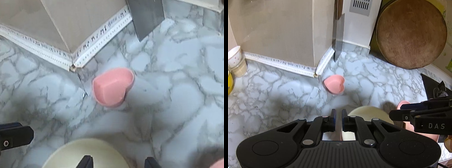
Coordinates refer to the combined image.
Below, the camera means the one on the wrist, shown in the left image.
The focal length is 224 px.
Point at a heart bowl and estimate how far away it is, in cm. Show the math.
Position in the image: (113, 87)
Opposite edges: (100, 104), (121, 67)
Apparent size = √((121 - 100)² + (104 - 67)²) = 43 px
Physical size ≈ 7.5 cm
Depth = focal length × physical size / apparent size = 224 × 7.5 / 43 = 39.1 cm
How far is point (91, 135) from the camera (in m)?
0.351
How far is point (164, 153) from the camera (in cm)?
30.5
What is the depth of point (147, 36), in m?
0.444
